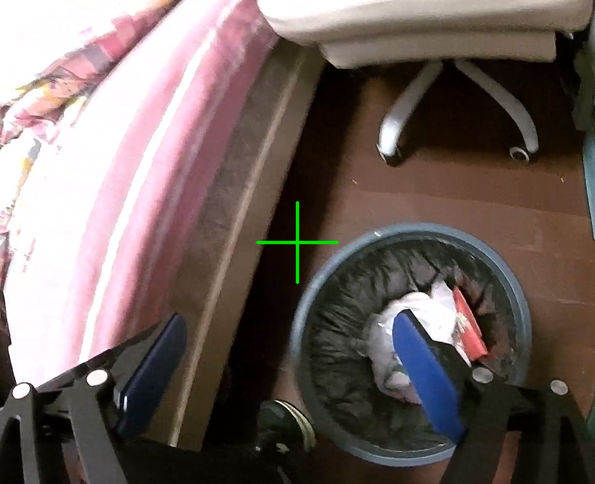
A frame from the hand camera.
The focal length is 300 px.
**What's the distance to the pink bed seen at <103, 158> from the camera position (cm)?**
38

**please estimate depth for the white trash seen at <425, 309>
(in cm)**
47

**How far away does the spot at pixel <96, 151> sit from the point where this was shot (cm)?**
39

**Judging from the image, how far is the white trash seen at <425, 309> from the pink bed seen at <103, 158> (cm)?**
58

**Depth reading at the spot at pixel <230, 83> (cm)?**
46

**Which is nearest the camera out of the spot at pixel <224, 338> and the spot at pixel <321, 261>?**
spot at pixel <224, 338>

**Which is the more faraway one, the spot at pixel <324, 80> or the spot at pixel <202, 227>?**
spot at pixel <324, 80>

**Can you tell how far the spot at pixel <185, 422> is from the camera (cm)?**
46

